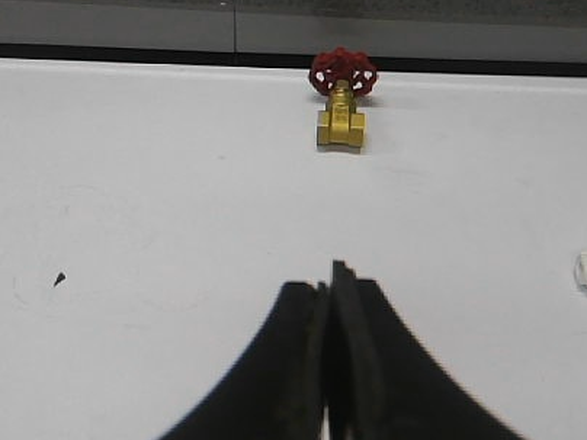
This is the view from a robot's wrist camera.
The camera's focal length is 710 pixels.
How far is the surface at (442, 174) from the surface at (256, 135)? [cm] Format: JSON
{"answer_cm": 13.8}
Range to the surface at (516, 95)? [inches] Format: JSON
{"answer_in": 22.2}
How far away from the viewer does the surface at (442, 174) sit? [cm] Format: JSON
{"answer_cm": 49.4}
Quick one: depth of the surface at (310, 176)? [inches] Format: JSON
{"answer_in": 19.3}
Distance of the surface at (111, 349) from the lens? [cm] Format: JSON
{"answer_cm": 38.8}
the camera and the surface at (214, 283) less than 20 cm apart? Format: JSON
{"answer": false}
